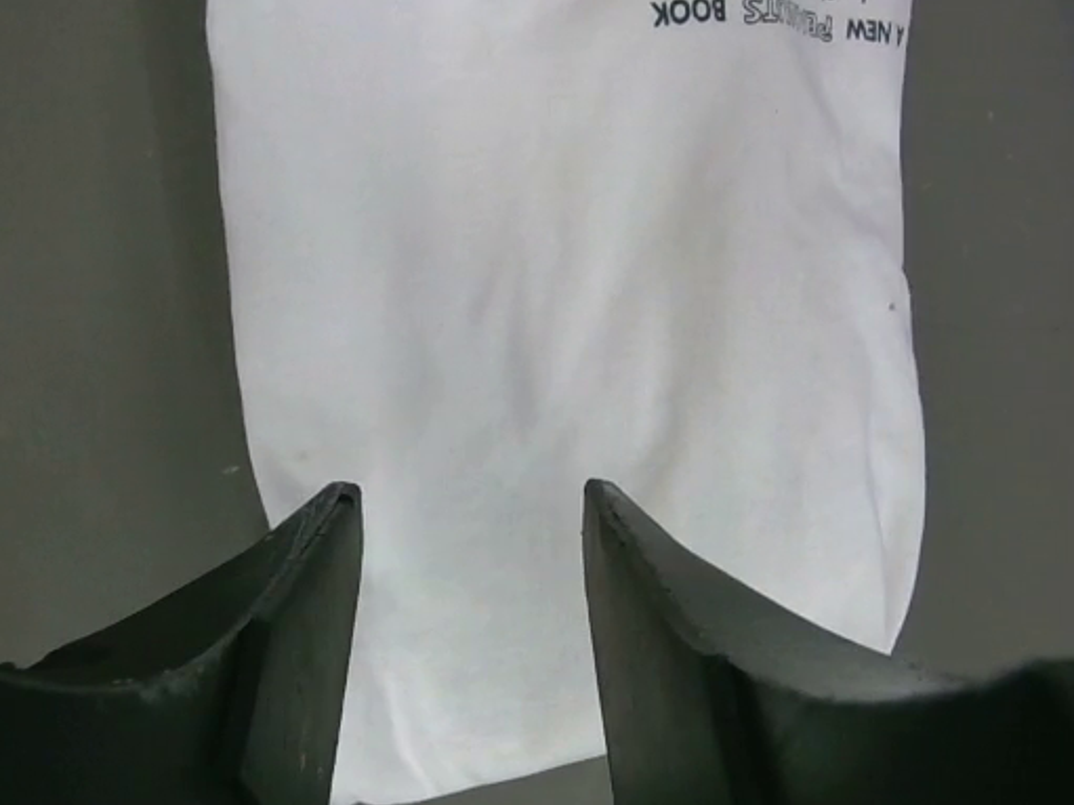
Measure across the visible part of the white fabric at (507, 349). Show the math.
Real span ≈ 17.9 cm
Opposite edges: (238, 349), (911, 349)
Apparent span = 911 - 238 = 673 px
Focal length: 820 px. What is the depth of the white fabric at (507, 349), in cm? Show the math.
Depth = focal length × real span / apparent span = 820 × 17.9 / 673 = 21.8 cm
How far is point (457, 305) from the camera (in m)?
0.198
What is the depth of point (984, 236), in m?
0.272
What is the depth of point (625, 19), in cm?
19.7
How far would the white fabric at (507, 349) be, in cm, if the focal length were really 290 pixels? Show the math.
Depth = focal length × real span / apparent span = 290 × 17.9 / 673 = 7.7 cm
